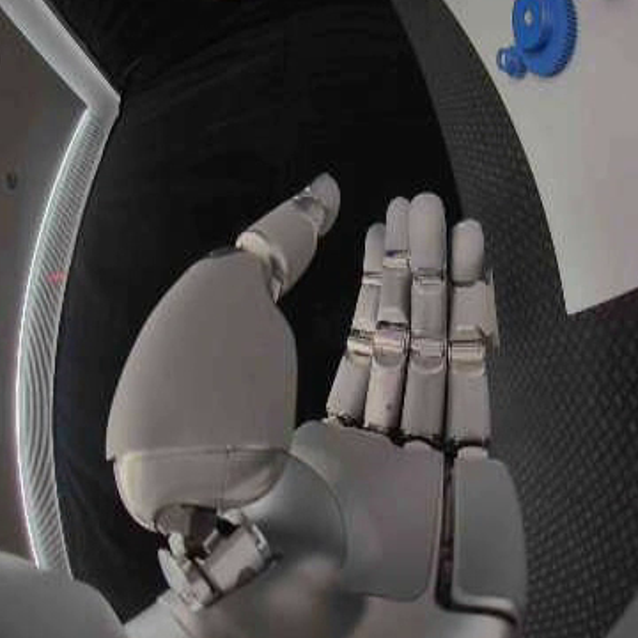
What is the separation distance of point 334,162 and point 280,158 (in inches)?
6.61

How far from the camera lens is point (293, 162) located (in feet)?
2.113

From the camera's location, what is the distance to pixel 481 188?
0.230 meters

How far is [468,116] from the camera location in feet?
0.726

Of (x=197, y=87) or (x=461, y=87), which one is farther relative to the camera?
(x=197, y=87)

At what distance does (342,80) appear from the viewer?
2.112 ft

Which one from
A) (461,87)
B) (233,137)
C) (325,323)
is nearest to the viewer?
(461,87)

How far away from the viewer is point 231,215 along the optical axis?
0.678m

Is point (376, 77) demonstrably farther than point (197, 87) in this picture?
No

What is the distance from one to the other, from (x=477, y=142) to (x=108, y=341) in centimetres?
113.9

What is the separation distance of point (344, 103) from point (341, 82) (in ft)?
0.280

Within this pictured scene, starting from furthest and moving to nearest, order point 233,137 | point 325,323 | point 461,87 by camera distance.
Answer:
point 233,137 > point 325,323 > point 461,87

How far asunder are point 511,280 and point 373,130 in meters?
0.540

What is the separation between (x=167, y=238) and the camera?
71.6 cm

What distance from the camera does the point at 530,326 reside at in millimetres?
175

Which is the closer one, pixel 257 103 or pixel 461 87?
pixel 461 87

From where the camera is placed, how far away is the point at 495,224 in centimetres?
21.4

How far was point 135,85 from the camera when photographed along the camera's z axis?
85.8cm

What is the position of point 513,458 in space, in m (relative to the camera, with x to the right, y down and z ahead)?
(0.204, 0.124, 0.198)

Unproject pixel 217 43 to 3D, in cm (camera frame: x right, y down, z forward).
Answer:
(-49.7, -105.1, 80.2)

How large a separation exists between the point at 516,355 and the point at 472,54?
0.893ft

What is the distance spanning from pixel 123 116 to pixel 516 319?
66.57 inches

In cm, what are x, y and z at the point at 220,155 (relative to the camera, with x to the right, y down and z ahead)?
(-33.7, -44.1, 71.2)
